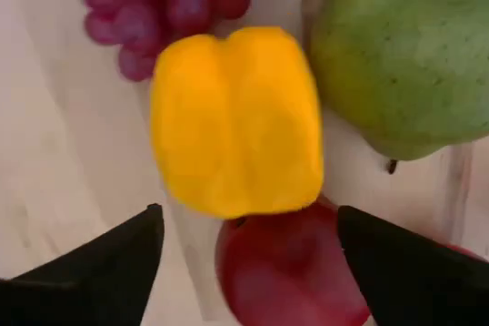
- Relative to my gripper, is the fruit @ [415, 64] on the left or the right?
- right
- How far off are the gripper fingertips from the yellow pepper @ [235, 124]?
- 42 millimetres
